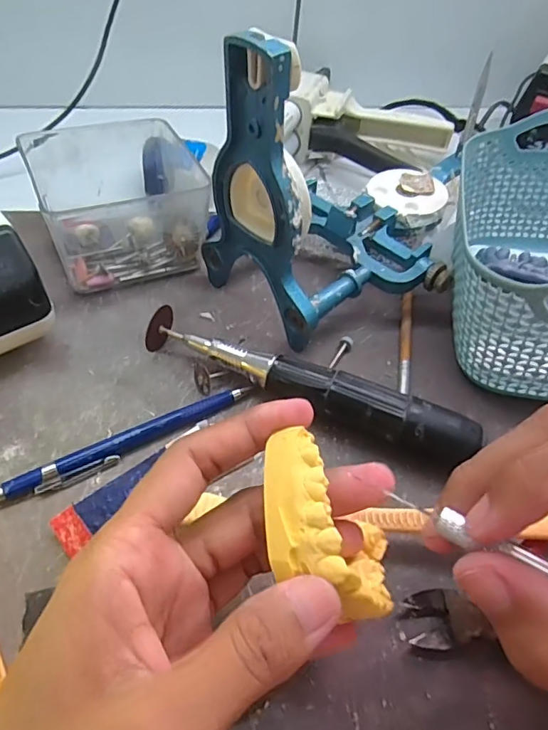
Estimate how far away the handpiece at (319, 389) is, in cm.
26.4
